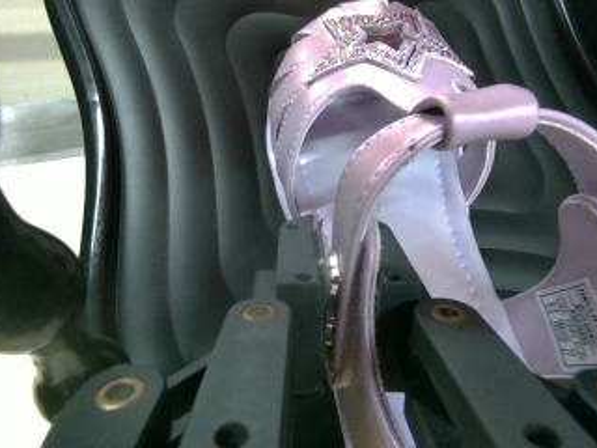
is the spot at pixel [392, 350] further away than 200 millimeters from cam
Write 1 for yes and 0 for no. 0
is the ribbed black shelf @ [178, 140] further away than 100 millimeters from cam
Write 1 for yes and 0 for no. 1
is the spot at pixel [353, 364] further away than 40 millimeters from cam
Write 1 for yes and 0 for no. 1
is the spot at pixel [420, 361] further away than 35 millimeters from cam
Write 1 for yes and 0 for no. 1
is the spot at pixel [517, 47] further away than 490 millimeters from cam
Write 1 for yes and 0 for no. 0
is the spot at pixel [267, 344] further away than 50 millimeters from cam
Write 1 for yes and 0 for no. 1
